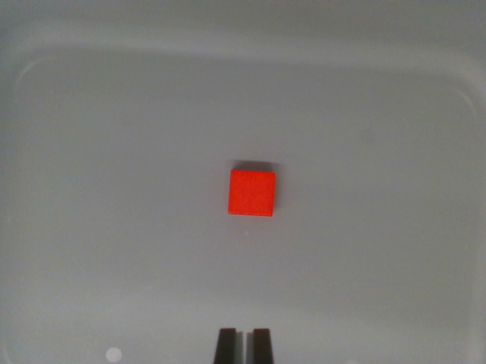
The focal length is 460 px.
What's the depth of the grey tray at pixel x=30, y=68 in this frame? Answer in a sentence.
From the lens, the grey tray at pixel x=30, y=68 is about 46.2 cm away.
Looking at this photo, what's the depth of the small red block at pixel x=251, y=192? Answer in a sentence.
The camera depth at the small red block at pixel x=251, y=192 is 45.4 cm.
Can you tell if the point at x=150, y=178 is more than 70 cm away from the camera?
Nope
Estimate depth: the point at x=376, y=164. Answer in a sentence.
Seen from the camera, the point at x=376, y=164 lies at a depth of 47.7 cm.
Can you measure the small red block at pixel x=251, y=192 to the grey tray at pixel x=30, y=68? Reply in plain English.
Straight-line distance, the small red block at pixel x=251, y=192 to the grey tray at pixel x=30, y=68: 25.0 cm.
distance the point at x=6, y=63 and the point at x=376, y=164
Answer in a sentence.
The point at x=6, y=63 and the point at x=376, y=164 are 38.2 cm apart.
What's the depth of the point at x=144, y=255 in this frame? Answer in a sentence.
Relative to the camera, the point at x=144, y=255 sits at a depth of 47.2 cm.
